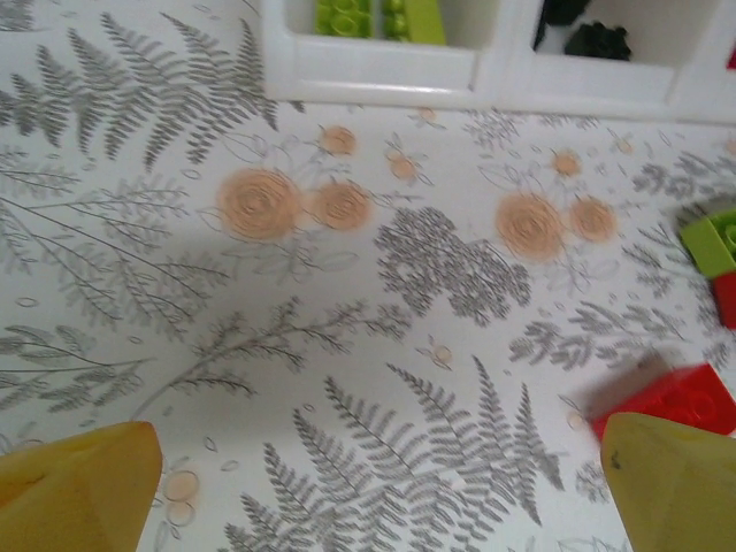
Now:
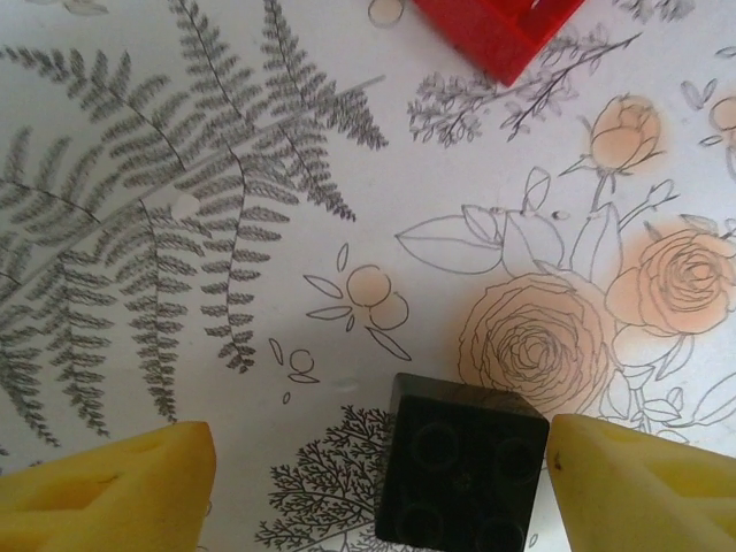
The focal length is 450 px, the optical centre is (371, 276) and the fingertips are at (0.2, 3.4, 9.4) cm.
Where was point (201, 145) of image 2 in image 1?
[476, 454]
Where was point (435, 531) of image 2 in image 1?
out of view
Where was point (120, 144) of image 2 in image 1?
[436, 437]
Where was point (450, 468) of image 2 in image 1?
out of view
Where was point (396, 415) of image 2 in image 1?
out of view
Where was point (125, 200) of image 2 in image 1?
[430, 468]
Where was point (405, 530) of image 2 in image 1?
out of view
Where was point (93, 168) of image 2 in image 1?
[420, 445]
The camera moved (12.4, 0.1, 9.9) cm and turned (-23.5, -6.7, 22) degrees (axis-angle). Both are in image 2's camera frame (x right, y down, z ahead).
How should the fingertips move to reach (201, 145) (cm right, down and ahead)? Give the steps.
Match in image 1: (476, 454)
Lens distortion: small
Corrected for the turn = (476, 454) rotated by (23.5, 6.7, -22) degrees = (550, 207)
Shift in x = 550 - 201 = 349 px
Pixels from centre = 550 - 371 = 179 px
Depth = (focal length × move right - pixels from centre × move ahead) / shift = (450 × 12.4 - 179 × 9.9) / 349 = (5580 - 1772.1) / 349 = 3807.9 / 349 = 10.9 cm
Right of the camera = (x - centre x) × depth / focal length = (201 - 371) × 10.9 / 450 = -4.1 cm
Down from the camera = (y - centre y) × depth / focal length = (145 - 276) × 10.9 / 450 = -3.2 cm
From the fingertips = (right, down, depth) - fingertips = (-4.1, -3.2, 10.9) - (0.2, 3.4, 9.4) = (-4.3, -6.6, 1.5) cm
If I closed now, would that point be between the fingertips? no
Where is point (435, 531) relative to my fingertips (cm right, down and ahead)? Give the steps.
Match in image 1: out of view, so can't triangulate
Depth by eye ≈ 9.0 cm
Right of the camera = (x - centre x) × depth / focal length = (435 - 371) × 9.0 / 450 = 1.3 cm
Down from the camera = (y - centre y) × depth / focal length = (531 - 276) × 9.0 / 450 = 5.1 cm
From the fingertips = (right, down, depth) - fingertips = (1.3, 5.1, 9.0) - (0.2, 3.4, 9.4) = (1.1, 1.7, -0.4) cm
If I closed now, would that point be between the fingertips? maybe
